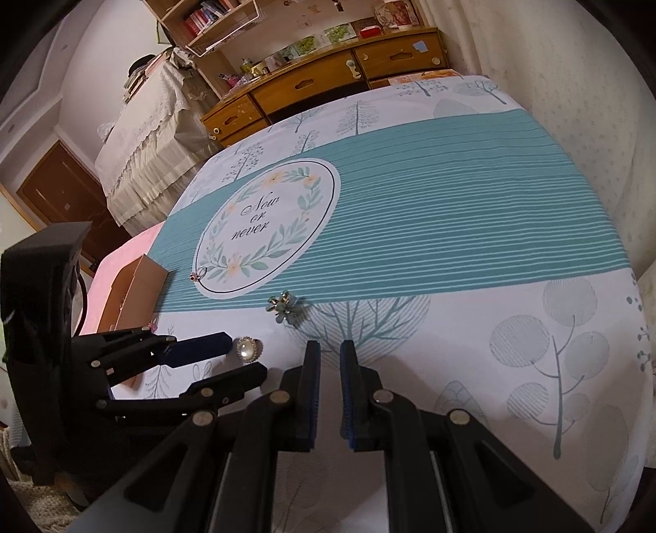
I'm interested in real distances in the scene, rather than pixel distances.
Query: How much distance lies between point [396, 292] and point [158, 184], point to point? Answer in a sentence.
Result: distance from point [396, 292] to point [158, 184] is roughly 175.1 cm
Query: How much distance lies between point [424, 131] and point [123, 364], point to point? Answer in a sentence.
Result: distance from point [424, 131] to point [123, 364] is roughly 34.3 cm
Query: How much distance lies between point [291, 396] and point [433, 408], point to point? Answer in a sentence.
Result: distance from point [291, 396] to point [433, 408] is roughly 7.6 cm
Query: Between point [214, 403] and point [396, 292], what's closest to the camera? Answer in a sentence.
Result: Comparing how far point [214, 403] and point [396, 292] are from the camera, the nearer is point [214, 403].
